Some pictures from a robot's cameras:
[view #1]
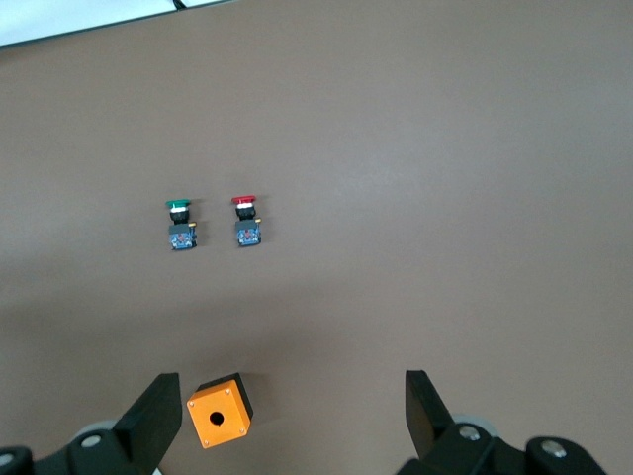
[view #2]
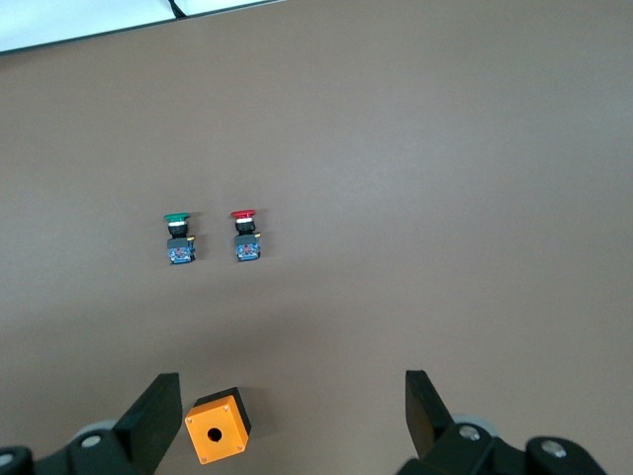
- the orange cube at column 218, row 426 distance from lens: 57.4 centimetres
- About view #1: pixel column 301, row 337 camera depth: 63.6 centimetres
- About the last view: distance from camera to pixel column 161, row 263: 62.3 centimetres
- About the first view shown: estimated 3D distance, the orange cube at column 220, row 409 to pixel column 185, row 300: 18.1 centimetres
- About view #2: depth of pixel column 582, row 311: 63.0 centimetres
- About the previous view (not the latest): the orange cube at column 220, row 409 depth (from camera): 57.7 centimetres
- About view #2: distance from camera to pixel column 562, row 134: 61.3 centimetres
